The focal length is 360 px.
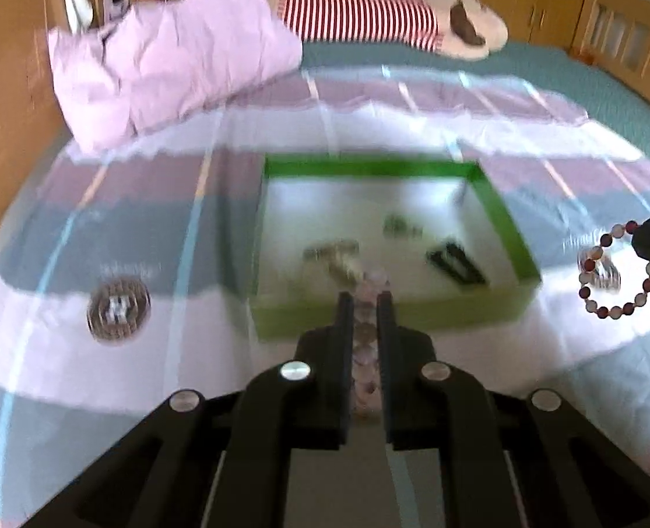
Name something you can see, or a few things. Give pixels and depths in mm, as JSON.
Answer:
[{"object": "shallow green-walled tray", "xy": [508, 226], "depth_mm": 362}]

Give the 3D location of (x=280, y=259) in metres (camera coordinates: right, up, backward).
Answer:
(-0.050, 0.004, -0.407)

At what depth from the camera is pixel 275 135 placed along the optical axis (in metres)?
0.57

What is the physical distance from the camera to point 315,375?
84 mm

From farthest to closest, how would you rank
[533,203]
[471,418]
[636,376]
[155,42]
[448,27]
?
[448,27] > [155,42] > [533,203] > [636,376] > [471,418]

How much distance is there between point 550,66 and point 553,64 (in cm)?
5.4

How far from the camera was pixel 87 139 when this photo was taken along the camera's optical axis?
0.49m

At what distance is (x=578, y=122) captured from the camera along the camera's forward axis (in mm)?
682

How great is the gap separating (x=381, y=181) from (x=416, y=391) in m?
0.39

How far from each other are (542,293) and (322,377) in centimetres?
39.0

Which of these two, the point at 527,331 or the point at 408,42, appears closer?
the point at 527,331

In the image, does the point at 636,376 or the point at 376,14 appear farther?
the point at 376,14

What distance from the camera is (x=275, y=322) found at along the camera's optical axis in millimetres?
311

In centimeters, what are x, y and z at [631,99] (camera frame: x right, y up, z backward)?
(120.6, 60.4, -91.4)

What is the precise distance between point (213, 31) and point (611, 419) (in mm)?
897

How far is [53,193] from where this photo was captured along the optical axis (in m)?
0.46

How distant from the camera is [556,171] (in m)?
0.54

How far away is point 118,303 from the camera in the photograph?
0.35 m
